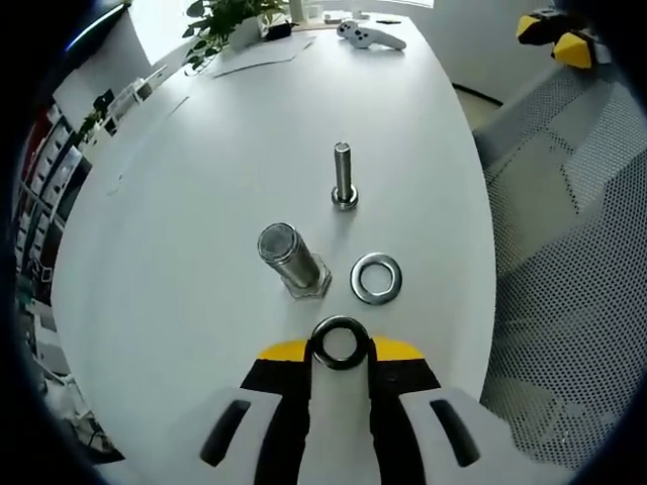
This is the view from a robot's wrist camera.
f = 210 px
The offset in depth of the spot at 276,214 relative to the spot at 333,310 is 3.1 centimetres.
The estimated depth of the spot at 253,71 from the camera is 32.5 centimetres.
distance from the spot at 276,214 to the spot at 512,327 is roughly 23.0 centimetres
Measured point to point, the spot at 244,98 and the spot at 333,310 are 34.6 centimetres apart.
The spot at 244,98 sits 26.6 centimetres from the camera.
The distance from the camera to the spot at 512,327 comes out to 12.9 centimetres.
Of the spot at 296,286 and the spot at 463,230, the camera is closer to the spot at 296,286.
